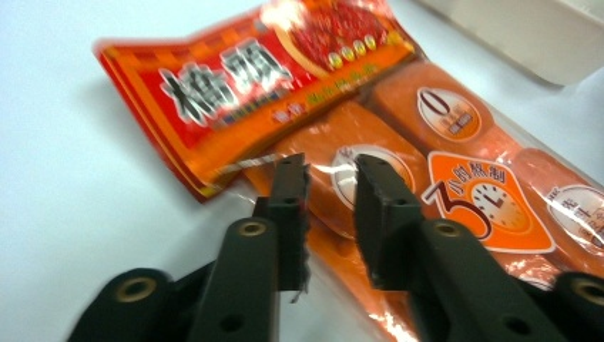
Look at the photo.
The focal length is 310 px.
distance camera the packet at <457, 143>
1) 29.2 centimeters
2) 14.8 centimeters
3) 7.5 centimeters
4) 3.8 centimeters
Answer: 2) 14.8 centimeters
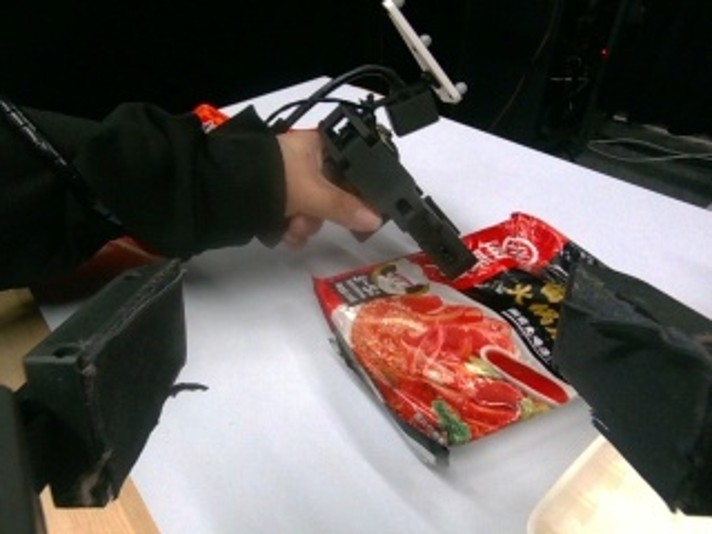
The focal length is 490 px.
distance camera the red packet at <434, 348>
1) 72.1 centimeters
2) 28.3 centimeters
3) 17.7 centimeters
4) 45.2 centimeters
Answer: 2) 28.3 centimeters
